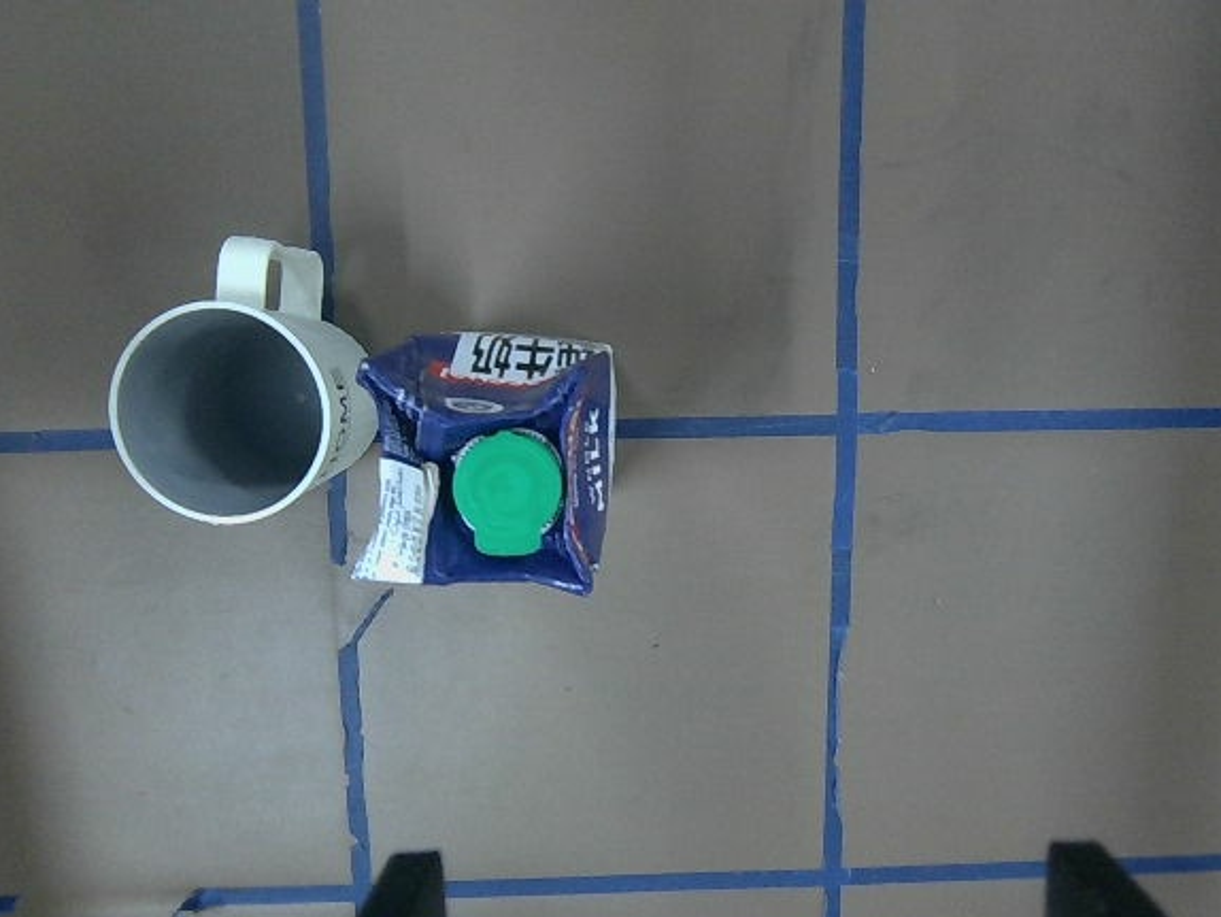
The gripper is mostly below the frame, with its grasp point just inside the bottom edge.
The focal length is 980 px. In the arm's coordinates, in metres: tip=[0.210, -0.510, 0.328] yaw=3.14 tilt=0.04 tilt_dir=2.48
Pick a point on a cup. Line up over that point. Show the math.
Cup: pixel (239, 409)
Going straight down, the gripper lands at: (671, 550)
Gap right in the picture ≈ -0.201 m
Gap up in the picture ≈ 0.073 m
Picture right, in the arm's axes = (cos(yaw), sin(yaw)) = (cos(3.14), sin(3.14)) = (-1.000, 0.002)
Picture up, in the arm's axes = (-sin(yaw), cos(yaw)) = (-0.002, -1.000)
Move = gap right * picture right + gap up * picture up = -0.201 * (-1.000, 0.002) + 0.073 * (-0.002, -1.000) = (0.201, -0.073) m
Target = tip + move = (0.210, -0.510) + (0.201, -0.073) = (0.411, -0.583) m
Length of the move = sqrt(0.201^2 + (-0.073)^2) = 0.214 m
Lined up before moving (within 0.02 m)? 0.214 >= 0.02, so no
